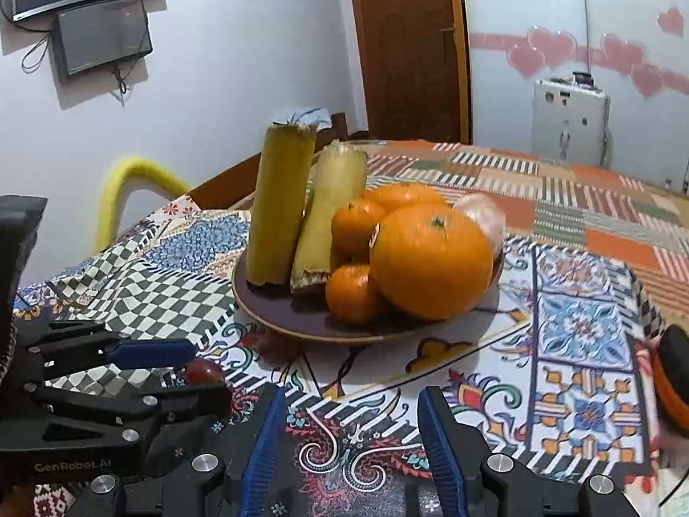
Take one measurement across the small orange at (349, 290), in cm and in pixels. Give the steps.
Real size ≈ 3.5 cm
Opposite edges: (339, 267), (365, 323)
Size in pixels = sqrt((365 - 339)^2 + (323 - 267)^2) = 62 px
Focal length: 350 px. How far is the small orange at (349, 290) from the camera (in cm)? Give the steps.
Distance from the camera = focal length * real size / size in pixels = 350 * 3.5 / 62 = 19.8 cm
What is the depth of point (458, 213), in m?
0.170
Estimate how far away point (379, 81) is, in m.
2.388
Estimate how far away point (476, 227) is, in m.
0.167
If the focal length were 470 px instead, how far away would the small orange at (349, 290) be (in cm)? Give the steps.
Distance from the camera = focal length * real size / size in pixels = 470 * 3.5 / 62 = 26.5 cm
